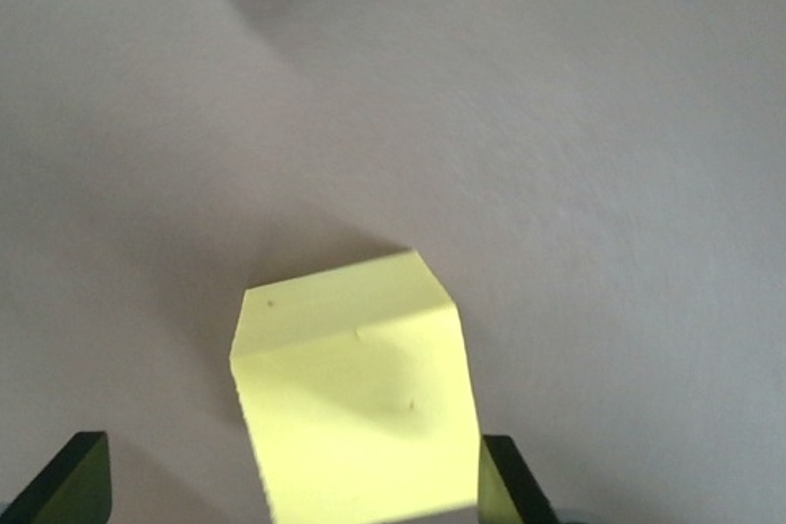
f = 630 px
In gripper terms, how much left/right and up/down until the tool tip points at the yellow block?
A) 1 cm right, 3 cm up
B) 1 cm right, 3 cm down
Answer: A
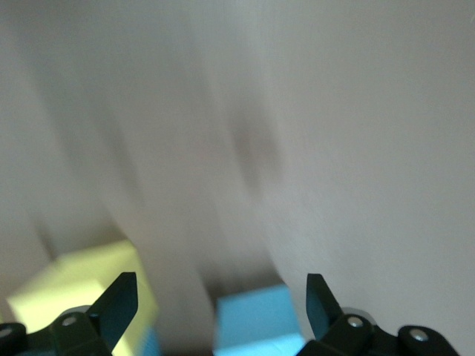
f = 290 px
In gripper terms, how much left/right and up/down until the tool tip points at the light blue block seen at [257, 322]?
A) 2 cm left, 5 cm down
B) 2 cm right, 5 cm up
C) 2 cm left, 5 cm up
D) 2 cm right, 5 cm down
Answer: D
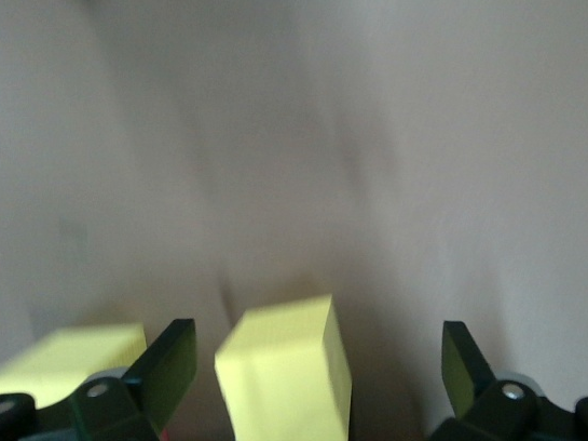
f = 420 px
In gripper terms, how much left/right and up/down until the tool tip points at the yellow foam-like cube seen at [281, 364]?
A) 2 cm right, 4 cm down
B) 2 cm right, 4 cm up
C) 2 cm left, 4 cm up
D) 2 cm left, 4 cm down
Answer: D
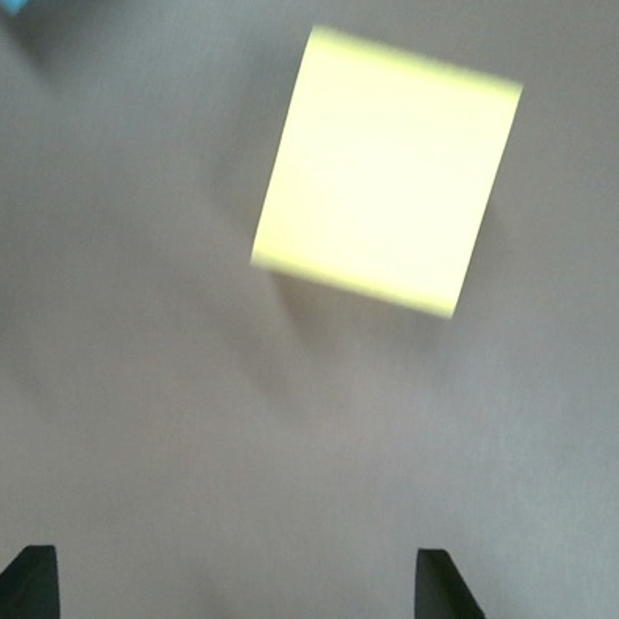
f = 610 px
In gripper terms, how much left/right and up/down until the tool tip points at the yellow block?
A) 4 cm right, 12 cm up
B) 4 cm left, 12 cm down
C) 4 cm left, 12 cm up
D) 4 cm right, 12 cm down
Answer: A
